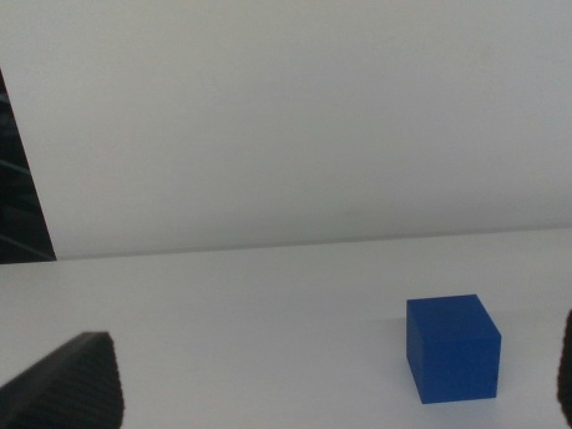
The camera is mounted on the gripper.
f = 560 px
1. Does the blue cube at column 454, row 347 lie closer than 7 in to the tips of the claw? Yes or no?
No
